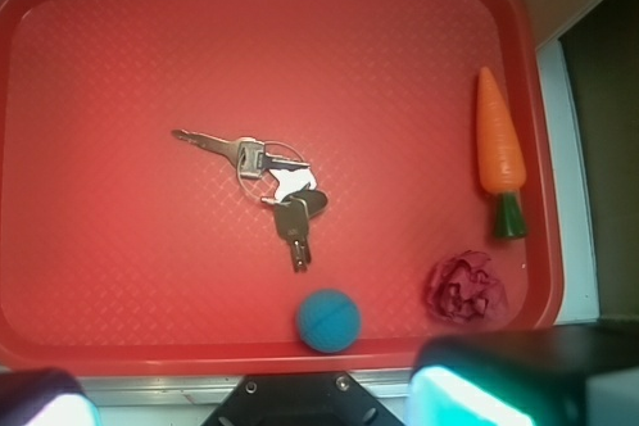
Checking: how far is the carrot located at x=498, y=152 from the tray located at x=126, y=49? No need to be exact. about 28 cm
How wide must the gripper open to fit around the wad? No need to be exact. about 5 cm
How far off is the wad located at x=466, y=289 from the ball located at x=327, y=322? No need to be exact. about 9 cm
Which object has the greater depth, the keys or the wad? the keys
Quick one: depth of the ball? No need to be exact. about 26 cm
